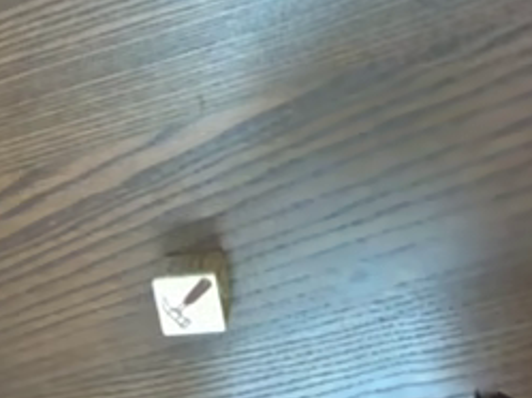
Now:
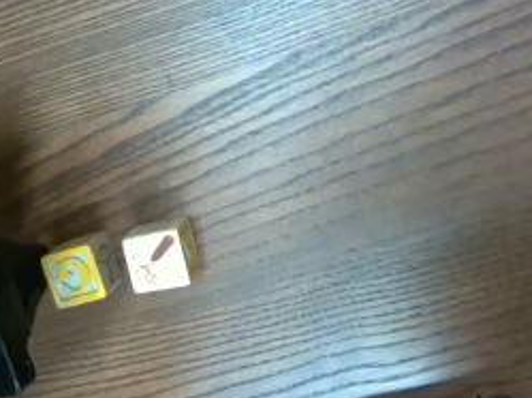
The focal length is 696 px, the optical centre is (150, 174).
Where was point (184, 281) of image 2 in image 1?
[219, 324]
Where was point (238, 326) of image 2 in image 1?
[275, 362]
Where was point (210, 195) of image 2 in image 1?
[246, 227]
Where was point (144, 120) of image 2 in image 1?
[172, 145]
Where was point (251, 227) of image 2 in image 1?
[290, 261]
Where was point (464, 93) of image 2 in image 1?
[531, 120]
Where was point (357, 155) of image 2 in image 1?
[410, 185]
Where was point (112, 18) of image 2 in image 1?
[133, 32]
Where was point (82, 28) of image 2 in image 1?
[99, 43]
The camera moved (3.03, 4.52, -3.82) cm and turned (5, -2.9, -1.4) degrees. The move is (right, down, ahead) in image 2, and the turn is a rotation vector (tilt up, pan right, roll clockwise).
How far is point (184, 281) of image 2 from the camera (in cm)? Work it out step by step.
Match in image 1: (219, 324)
Lens distortion: small
With the camera's turn undone = (219, 324) rotated by (-5, 2.9, 1.4) degrees = (252, 392)
Parallax in y = 392 − 281 = 111 px
Pixels from centre = 392 − 174 = 218 px
Depth = (focal length × move down − pixels from centre × move ahead) ÷ parallax = (696 × 4.52 − 218 × (-3.82)) ÷ 111 = (3145.92 − (-832.76)) ÷ 111 = 3978.68 ÷ 111 = 35.8 cm
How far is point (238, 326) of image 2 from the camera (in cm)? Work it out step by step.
Match in image 1: (275, 362)
Lens distortion: small
With the camera's turn undone = (275, 362) rotated by (-5, 2.9, 1.4) degrees = (310, 435)
Parallax in y = 435 − 326 = 109 px
Pixels from centre = 435 − 174 = 261 px
Depth = (focal length × move down − pixels from centre × move ahead) ÷ parallax = (696 × 4.52 − 261 × (-3.82)) ÷ 109 = (3145.92 − (-997.02)) ÷ 109 = 4142.94 ÷ 109 = 38.0 cm
